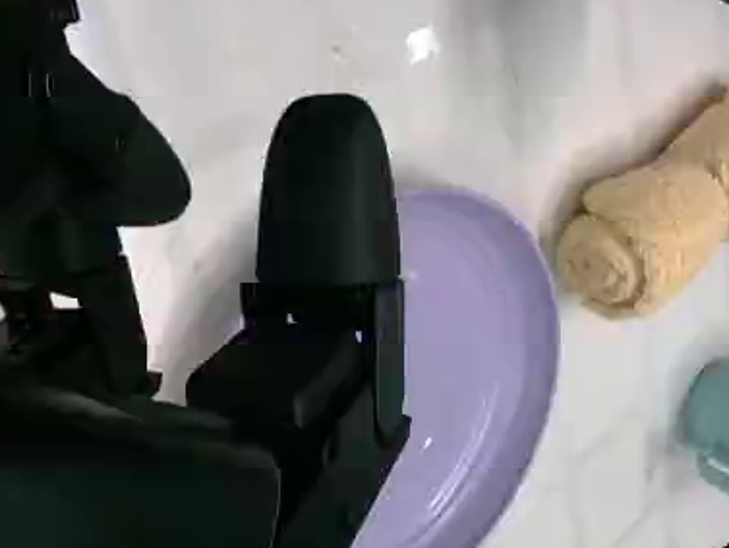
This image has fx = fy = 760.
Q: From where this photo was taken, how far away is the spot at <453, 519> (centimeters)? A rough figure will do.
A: Maybe 40 cm.
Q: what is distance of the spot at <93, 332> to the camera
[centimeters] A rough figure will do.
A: I'd estimate 12 cm.
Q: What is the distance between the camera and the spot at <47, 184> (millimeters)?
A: Somewhere near 98 mm.
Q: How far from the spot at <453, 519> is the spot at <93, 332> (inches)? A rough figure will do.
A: 12 in or so.
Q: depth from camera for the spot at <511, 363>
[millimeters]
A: I'd say 409 mm.
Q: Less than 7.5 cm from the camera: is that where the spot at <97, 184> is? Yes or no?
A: no
